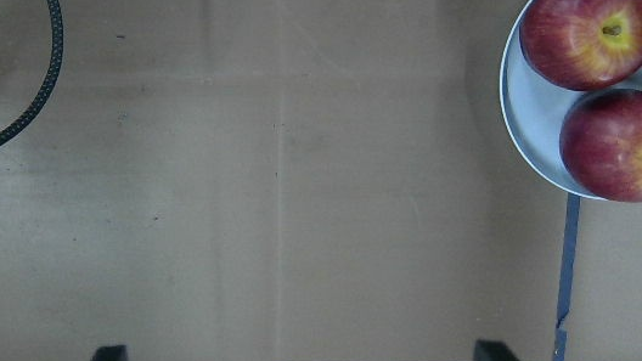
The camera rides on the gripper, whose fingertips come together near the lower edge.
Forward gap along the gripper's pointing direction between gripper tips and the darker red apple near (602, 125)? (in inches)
About 9.1 in, forward only.

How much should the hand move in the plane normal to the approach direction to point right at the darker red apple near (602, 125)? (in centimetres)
It's 22.2 cm to the right and 5.4 cm up in the gripper's frame.

